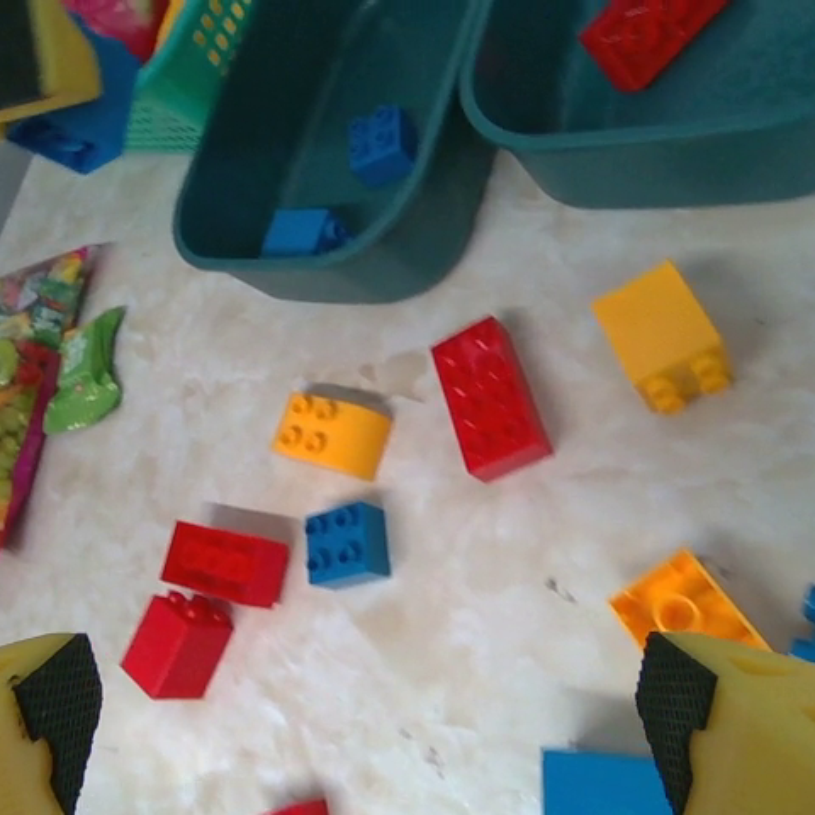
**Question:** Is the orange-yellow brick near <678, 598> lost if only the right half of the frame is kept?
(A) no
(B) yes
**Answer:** (A)

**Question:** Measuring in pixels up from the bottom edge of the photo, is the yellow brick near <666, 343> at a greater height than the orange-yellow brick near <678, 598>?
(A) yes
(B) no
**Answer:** (A)

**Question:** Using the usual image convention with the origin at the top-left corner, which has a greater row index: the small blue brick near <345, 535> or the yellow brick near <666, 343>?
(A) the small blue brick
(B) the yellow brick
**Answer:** (A)

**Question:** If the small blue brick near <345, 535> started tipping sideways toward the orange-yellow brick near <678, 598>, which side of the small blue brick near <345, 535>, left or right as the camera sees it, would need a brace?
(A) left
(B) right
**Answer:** (B)

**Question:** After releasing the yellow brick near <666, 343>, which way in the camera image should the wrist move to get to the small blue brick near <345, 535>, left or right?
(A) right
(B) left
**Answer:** (B)

